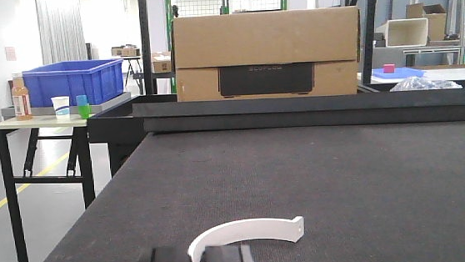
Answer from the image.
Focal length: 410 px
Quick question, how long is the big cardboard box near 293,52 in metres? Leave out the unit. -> 0.47
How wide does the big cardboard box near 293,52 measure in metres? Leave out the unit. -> 0.21
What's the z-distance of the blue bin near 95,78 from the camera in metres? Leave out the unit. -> 1.76
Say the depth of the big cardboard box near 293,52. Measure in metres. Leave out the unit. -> 1.06
